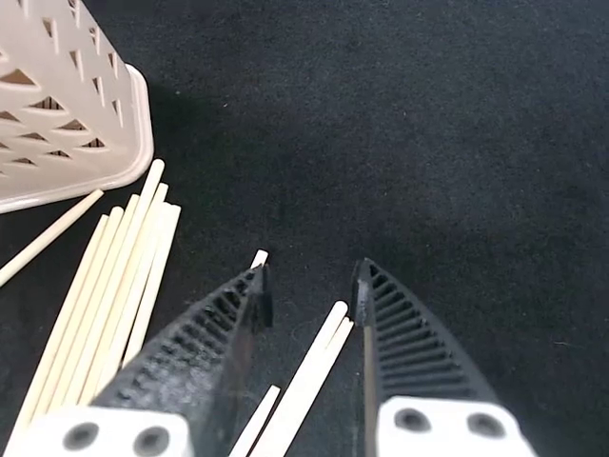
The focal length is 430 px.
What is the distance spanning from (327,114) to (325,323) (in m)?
0.104

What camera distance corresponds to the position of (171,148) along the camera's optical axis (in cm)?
22.3

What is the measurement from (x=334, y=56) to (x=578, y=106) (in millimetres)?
122

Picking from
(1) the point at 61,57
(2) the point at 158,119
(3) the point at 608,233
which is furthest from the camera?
(2) the point at 158,119

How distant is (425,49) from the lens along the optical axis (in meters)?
0.229

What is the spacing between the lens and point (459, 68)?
0.222 meters

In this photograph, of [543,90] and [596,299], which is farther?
[543,90]

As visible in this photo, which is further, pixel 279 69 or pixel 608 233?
pixel 279 69

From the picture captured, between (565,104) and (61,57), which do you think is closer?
(61,57)

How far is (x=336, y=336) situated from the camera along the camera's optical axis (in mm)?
183

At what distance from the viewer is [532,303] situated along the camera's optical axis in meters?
0.181

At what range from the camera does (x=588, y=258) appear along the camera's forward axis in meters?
0.185

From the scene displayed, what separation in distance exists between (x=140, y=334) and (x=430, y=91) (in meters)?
0.180

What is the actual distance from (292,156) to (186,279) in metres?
0.078

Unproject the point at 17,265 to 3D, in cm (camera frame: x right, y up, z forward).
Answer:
(-13.4, -2.1, 20.7)

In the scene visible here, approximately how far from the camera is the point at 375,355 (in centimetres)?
9.6

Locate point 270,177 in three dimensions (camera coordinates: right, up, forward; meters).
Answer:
(-0.014, 0.022, 0.212)

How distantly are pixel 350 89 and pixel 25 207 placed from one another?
17.5cm

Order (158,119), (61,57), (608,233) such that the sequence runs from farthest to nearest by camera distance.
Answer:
(158,119) → (608,233) → (61,57)

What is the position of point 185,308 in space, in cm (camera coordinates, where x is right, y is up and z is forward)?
(-5.1, -3.9, 19.4)

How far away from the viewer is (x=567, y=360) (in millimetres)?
173

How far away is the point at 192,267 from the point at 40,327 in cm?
7.4

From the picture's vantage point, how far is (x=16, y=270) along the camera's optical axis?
207mm
